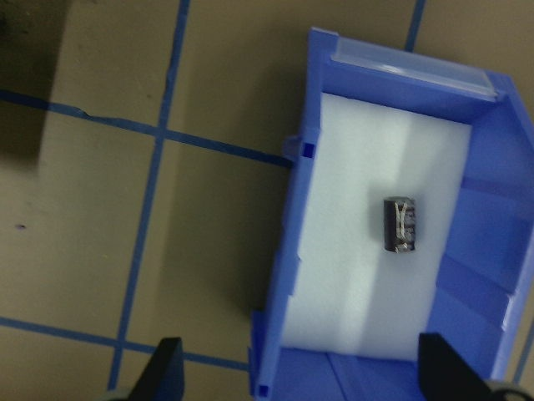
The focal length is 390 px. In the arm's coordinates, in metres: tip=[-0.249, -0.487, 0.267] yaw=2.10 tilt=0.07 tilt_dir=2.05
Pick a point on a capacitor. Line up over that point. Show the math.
Capacitor: pixel (399, 208)
Spot straight below the gripper: (264, 230)
Error right in the image ≈ 0.141 m
Error up in the image ≈ 0.024 m
Image right, in the arm's axes = (cos(yaw), sin(yaw)) = (cos(2.10), sin(2.10)) = (-0.505, 0.863)
Image up, in the arm's axes = (-sin(yaw), cos(yaw)) = (-0.863, -0.505)
Move = error right × image right + error up × image up = 0.141 × (-0.505, 0.863) + 0.024 × (-0.863, -0.505) = (-0.092, 0.110) m
Goal = tip + move = (-0.249, -0.487) + (-0.092, 0.110) = (-0.341, -0.377) m
Distance to move = √((-0.092)² + 0.110²) = 0.143 m
Lined up already (within 0.02 m)? 0.143 ≥ 0.02, so no
